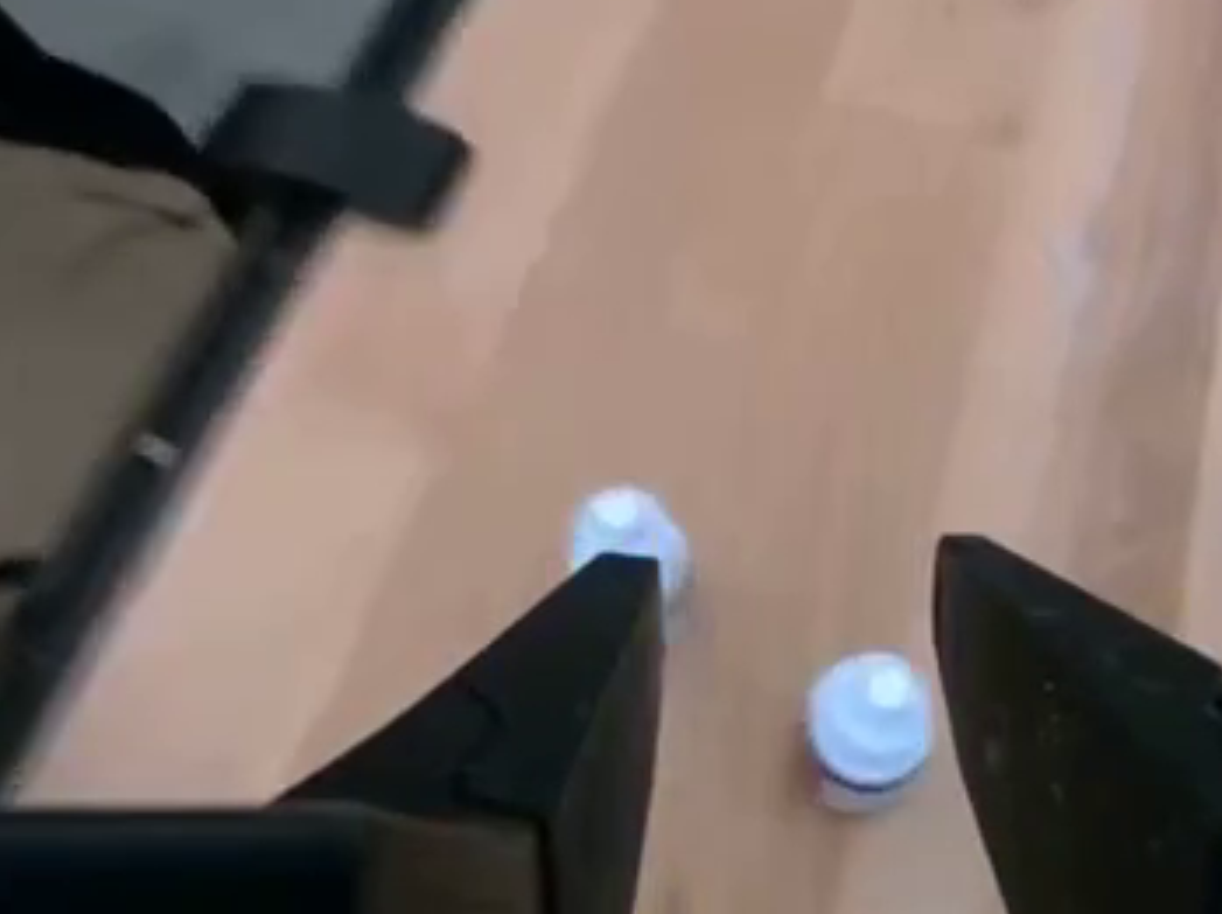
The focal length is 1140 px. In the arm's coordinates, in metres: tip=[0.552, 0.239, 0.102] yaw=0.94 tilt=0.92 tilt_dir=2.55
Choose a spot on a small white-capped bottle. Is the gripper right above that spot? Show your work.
Small white-capped bottle: at (621, 523)
Going straight down, the gripper lands at: (789, 793)
Offset right in the image ≈ -0.024 m
Offset up in the image ≈ 0.028 m
Image right, in the arm's axes = (cos(yaw), sin(yaw)) = (cos(0.94), sin(0.94)) = (0.590, 0.808)
Image up, in the arm's axes = (-sin(yaw), cos(yaw)) = (-0.808, 0.590)
Move = offset right · image right + offset up · image up = -0.024 · (0.590, 0.808) + 0.028 · (-0.808, 0.590) = (-0.037, -0.003) m
Target = tip + move = (0.552, 0.239) + (-0.037, -0.003) = (0.515, 0.236) m
Distance to move = √((-0.037)² + (-0.003)²) = 0.037 m
Lined up (within 0.02 m)? 0.037 ≥ 0.02, so no
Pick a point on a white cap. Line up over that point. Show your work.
White cap: at (870, 716)
Going straight down, the gripper lands at: (789, 793)
Offset right in the image ≈ 0.010 m
Offset up in the image ≈ 0.001 m
Image right, in the arm's axes = (cos(yaw), sin(yaw)) = (cos(0.94), sin(0.94)) = (0.590, 0.808)
Image up, in the arm's axes = (-sin(yaw), cos(yaw)) = (-0.808, 0.590)
Move = offset right · image right + offset up · image up = 0.010 · (0.590, 0.808) + 0.001 · (-0.808, 0.590) = (0.005, 0.009) m
Target = tip + move = (0.552, 0.239) + (0.005, 0.009) = (0.557, 0.248) m
Distance to move = √(0.005² + 0.009²) = 0.010 m
Lined up to begin with (within 0.02 m)? 0.010 < 0.02, so yes
